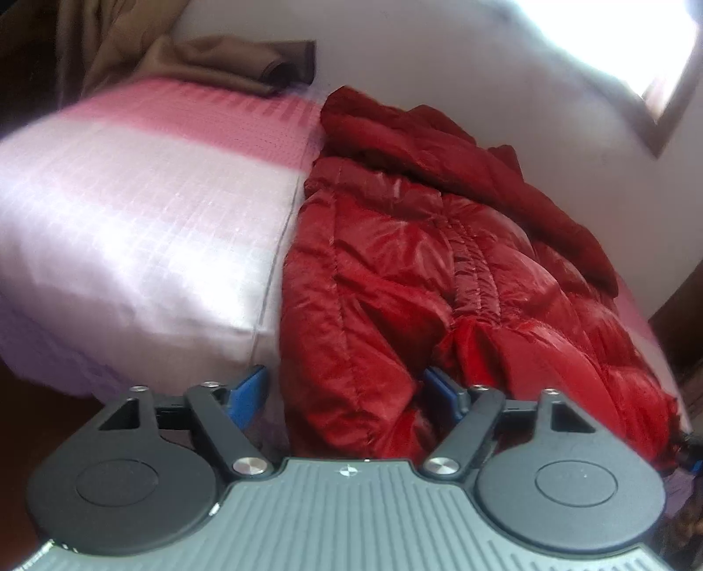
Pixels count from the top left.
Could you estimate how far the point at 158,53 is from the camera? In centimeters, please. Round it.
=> The depth is 41 centimeters.
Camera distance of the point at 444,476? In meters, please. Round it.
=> I'd say 0.06 meters.
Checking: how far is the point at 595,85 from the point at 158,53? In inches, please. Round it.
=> Close to 37 inches.
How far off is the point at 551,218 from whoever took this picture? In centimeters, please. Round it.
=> Its depth is about 40 centimeters.
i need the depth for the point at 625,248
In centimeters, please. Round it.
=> Estimated at 73 centimeters.
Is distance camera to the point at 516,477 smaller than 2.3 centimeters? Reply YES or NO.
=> NO
